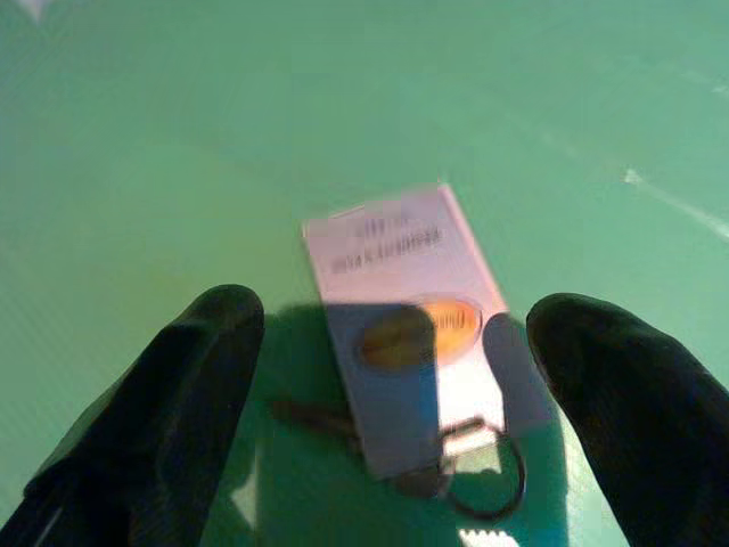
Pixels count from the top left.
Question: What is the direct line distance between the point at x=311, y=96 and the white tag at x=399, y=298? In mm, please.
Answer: Straight line: 91 millimeters.

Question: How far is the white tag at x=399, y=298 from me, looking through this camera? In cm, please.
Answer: About 13.0 centimeters from the camera.

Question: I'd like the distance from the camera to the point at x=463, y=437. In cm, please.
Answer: The point at x=463, y=437 sits about 11.0 centimeters away.

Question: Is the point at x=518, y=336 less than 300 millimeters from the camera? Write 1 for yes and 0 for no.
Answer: 1

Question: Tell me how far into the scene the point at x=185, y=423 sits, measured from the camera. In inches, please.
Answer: It's roughly 2.5 inches from the lens.

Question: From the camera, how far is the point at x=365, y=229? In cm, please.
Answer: 14.4 centimeters, roughly.

